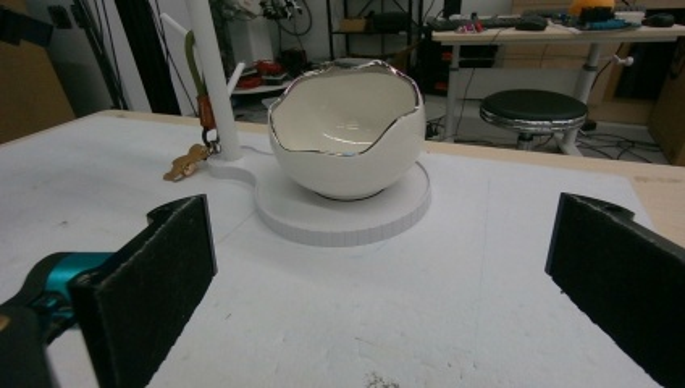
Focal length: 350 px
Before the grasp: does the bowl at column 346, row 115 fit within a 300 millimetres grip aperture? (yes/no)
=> yes
